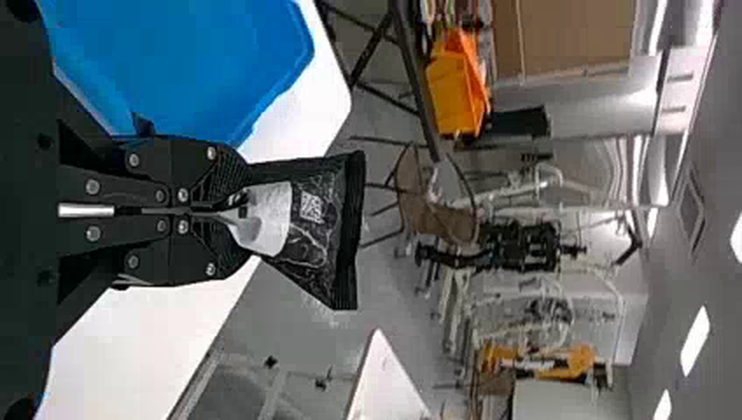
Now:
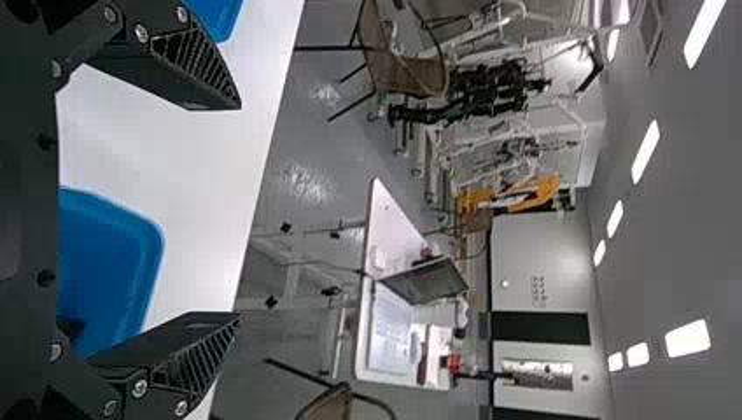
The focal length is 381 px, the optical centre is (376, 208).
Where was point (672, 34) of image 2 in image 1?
[716, 224]
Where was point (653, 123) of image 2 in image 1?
[702, 310]
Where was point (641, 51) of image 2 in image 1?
[682, 235]
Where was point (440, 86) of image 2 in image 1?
[469, 236]
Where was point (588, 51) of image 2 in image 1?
[626, 227]
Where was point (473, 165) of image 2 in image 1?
[499, 318]
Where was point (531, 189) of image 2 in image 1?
[561, 356]
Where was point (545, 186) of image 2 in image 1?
[577, 356]
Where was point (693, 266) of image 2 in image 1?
out of view
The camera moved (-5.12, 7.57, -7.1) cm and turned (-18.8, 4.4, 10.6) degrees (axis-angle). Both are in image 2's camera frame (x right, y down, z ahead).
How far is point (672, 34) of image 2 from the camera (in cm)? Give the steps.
Same point in image 1: (716, 224)
Lens distortion: small
With the camera's turn undone = (716, 224) rotated by (18.8, -4.4, -10.6) degrees = (673, 38)
Shift in y = 38 - 34 = 4 px, too small to triangulate
Depth by eye ≈ 388.5 cm
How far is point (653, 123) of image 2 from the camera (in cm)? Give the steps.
Same point in image 1: (702, 310)
Lens distortion: small
With the camera's turn undone = (702, 310) rotated by (18.8, -4.4, -10.6) degrees = (653, 126)
Shift in y = 126 - 123 = 3 px, too small to triangulate
Depth by eye ≈ 447.5 cm
